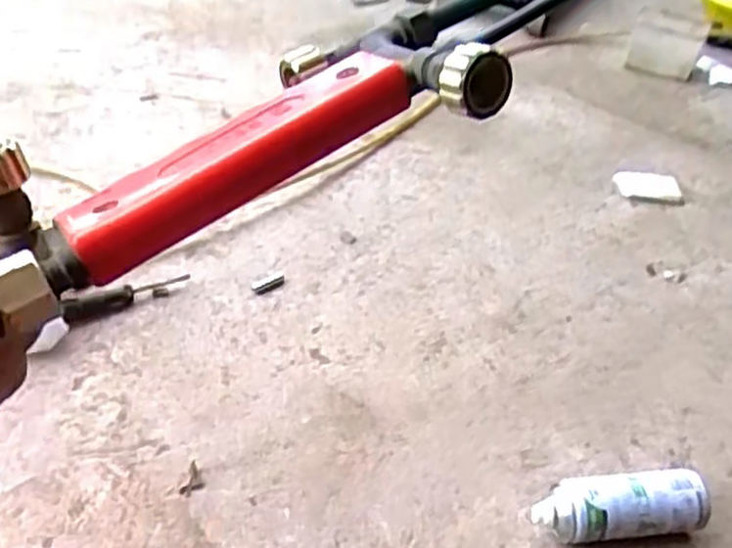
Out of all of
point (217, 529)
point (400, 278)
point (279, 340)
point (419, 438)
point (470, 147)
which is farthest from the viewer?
point (470, 147)

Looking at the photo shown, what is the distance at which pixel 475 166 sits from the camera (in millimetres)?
1273

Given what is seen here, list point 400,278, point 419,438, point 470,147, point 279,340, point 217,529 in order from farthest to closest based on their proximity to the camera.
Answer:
point 470,147, point 400,278, point 279,340, point 419,438, point 217,529

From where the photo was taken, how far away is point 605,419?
3.048ft

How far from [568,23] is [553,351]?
0.91 meters

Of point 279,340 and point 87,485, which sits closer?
point 87,485

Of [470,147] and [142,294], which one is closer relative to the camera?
[142,294]

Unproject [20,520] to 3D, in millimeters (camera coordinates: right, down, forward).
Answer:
(-362, 257, 790)

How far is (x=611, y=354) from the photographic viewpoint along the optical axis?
3.284ft

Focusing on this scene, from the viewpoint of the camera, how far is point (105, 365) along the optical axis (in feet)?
3.11

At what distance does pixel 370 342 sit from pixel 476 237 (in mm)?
267

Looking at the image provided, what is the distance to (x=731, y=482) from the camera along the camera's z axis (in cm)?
87.6

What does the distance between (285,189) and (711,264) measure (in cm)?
65.8

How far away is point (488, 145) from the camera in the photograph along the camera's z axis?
131.7 centimetres

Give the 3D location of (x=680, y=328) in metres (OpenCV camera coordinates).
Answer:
(0.434, 0.075, 1.041)

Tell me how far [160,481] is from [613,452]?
52.7 cm

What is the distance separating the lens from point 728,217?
120.4 centimetres

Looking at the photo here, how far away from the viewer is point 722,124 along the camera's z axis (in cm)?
140.0

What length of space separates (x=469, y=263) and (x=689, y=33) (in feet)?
2.43

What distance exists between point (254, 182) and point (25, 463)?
74.2 centimetres

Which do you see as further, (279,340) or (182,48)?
(182,48)

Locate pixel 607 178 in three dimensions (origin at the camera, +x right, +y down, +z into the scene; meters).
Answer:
(0.406, -0.160, 1.269)

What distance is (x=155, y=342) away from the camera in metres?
0.98
